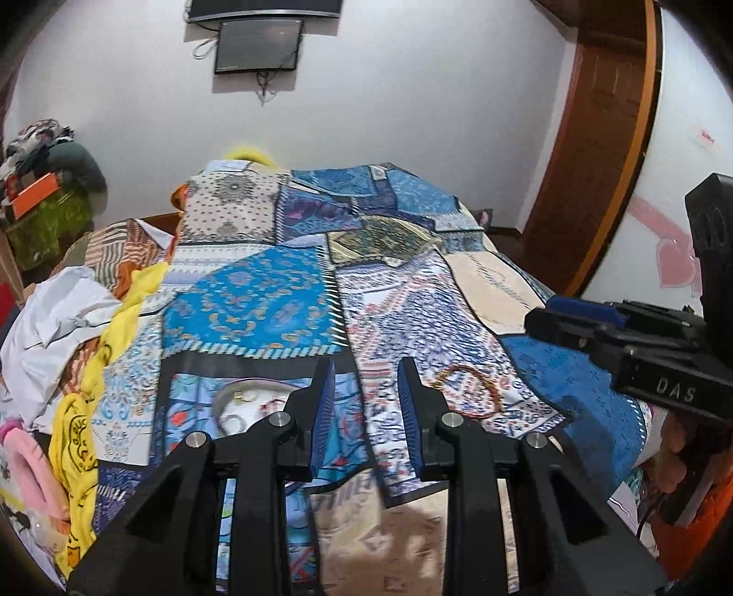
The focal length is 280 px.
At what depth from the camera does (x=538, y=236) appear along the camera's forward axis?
1929mm

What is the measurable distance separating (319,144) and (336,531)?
1.556 meters

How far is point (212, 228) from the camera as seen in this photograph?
0.532 m

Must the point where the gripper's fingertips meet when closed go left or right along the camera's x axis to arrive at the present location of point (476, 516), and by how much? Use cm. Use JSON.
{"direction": "right", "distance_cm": 2.3}

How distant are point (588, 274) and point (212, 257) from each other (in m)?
1.481

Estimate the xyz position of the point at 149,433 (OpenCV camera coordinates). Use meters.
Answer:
(-0.223, 0.140, 0.197)

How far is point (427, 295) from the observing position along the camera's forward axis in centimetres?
33.0

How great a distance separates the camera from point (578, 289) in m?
1.107

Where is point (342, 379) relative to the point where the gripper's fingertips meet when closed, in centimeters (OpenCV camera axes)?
(-2.5, 5.1, 14.7)

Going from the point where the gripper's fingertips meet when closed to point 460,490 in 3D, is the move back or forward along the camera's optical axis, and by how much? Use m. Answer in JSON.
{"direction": "back", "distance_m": 0.079}

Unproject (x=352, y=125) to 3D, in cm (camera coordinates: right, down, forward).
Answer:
(-8.0, -90.9, 131.5)

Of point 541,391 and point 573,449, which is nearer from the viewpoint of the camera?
point 573,449

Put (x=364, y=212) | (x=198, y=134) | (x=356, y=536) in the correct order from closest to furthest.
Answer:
(x=356, y=536)
(x=364, y=212)
(x=198, y=134)

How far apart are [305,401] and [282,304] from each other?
0.856 feet

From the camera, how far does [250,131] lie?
116.4cm

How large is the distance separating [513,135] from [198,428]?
7.283 ft

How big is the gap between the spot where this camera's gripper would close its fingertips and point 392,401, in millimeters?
108

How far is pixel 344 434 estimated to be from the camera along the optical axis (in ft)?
0.745

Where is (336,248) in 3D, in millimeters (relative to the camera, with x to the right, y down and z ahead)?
(-56, -85, 503)

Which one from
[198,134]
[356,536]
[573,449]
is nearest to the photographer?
[356,536]

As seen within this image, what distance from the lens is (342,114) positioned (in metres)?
1.256

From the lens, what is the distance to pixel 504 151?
5.408 feet

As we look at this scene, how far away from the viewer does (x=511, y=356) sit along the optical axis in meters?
0.275

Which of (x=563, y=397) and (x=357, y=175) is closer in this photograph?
(x=563, y=397)

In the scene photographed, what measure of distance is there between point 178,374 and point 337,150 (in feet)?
4.766

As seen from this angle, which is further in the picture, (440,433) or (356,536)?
(356,536)

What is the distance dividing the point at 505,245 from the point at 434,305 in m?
2.109
